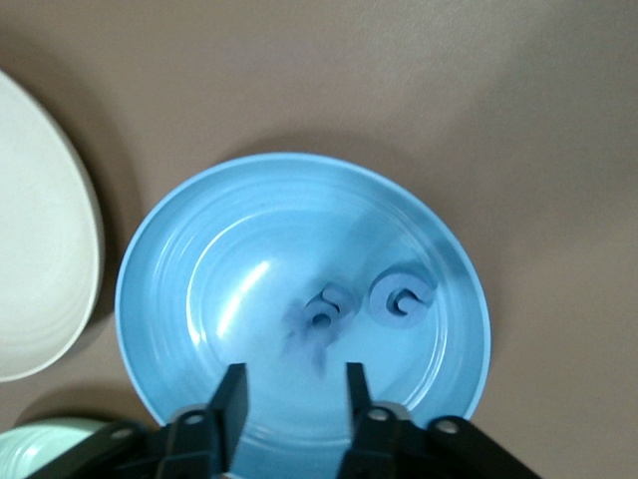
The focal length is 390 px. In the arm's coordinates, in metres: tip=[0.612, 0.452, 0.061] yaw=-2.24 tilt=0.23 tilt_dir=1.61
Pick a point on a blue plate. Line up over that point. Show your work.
Blue plate: at (293, 264)
Where the gripper would land: (318, 321)
Offset right in the picture ~ -0.015 m
Offset up in the picture ~ 0.032 m
Picture right, in the arm's axes = (cos(yaw), sin(yaw)) = (cos(-2.24), sin(-2.24)) = (-0.620, -0.784)
Picture up, in the arm's axes = (-sin(yaw), cos(yaw)) = (0.784, -0.620)
Move = offset right * picture right + offset up * picture up = -0.015 * (-0.620, -0.784) + 0.032 * (0.784, -0.620) = (0.034, -0.008) m
Goal = tip + move = (0.612, 0.452) + (0.034, -0.008) = (0.646, 0.444) m
Distance to move = sqrt(0.034**2 + (-0.008)**2) = 0.035 m
Already lined up (within 0.02 m)? 0.035 >= 0.02, so no
